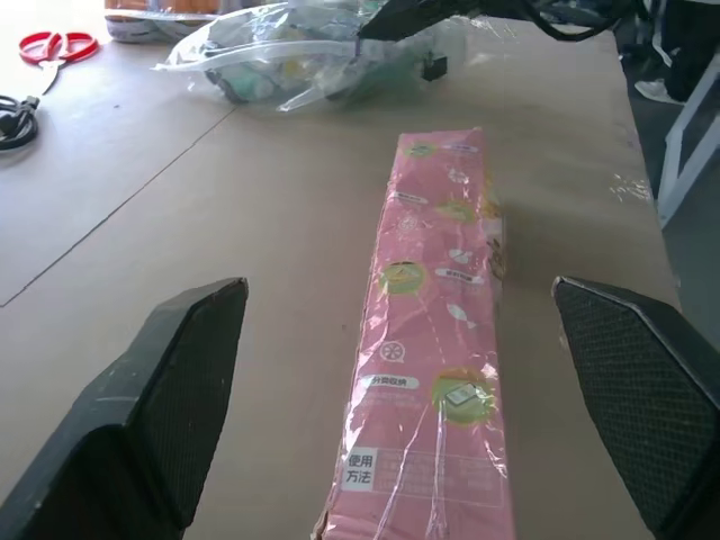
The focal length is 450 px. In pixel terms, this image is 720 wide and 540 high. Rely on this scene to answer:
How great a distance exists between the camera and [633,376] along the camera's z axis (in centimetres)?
7.2

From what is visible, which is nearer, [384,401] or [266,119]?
[384,401]

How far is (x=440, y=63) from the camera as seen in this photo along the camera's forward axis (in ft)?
1.359

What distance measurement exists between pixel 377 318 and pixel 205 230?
0.160m

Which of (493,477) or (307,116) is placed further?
(307,116)

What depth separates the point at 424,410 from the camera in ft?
0.490

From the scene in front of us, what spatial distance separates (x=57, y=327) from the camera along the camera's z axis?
231 mm

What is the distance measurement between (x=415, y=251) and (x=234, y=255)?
0.394ft

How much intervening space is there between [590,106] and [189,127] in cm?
38.1

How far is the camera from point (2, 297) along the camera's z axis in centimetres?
24.6

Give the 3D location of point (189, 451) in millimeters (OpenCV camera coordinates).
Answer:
(-27, 28, 69)

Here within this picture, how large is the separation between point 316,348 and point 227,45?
28.9cm

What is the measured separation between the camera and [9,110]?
36.4 cm

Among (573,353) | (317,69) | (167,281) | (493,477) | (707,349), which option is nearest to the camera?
(707,349)

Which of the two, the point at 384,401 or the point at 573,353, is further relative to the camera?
the point at 384,401

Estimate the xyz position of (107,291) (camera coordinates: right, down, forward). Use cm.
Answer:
(-14.4, 1.2, 24.9)

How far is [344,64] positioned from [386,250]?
0.229 m

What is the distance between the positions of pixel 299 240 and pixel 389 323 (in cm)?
12.1

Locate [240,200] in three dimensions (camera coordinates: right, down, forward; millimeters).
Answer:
(-85, -50, 312)

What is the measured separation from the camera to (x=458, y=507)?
127 millimetres

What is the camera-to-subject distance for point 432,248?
208mm

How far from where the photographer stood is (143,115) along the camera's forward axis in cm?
40.0

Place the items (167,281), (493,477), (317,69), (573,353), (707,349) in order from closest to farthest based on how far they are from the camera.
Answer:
(707,349) < (573,353) < (493,477) < (167,281) < (317,69)
